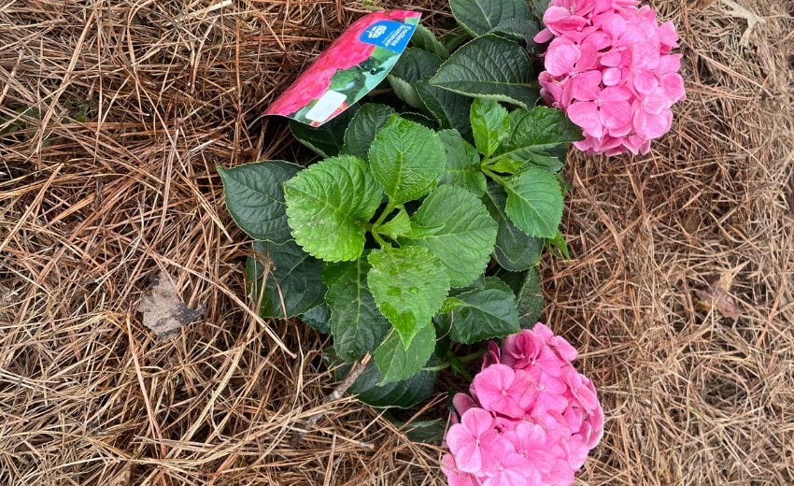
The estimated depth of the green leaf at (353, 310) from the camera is 67.0 centimetres.
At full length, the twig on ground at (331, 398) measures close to 11.0 centimetres.
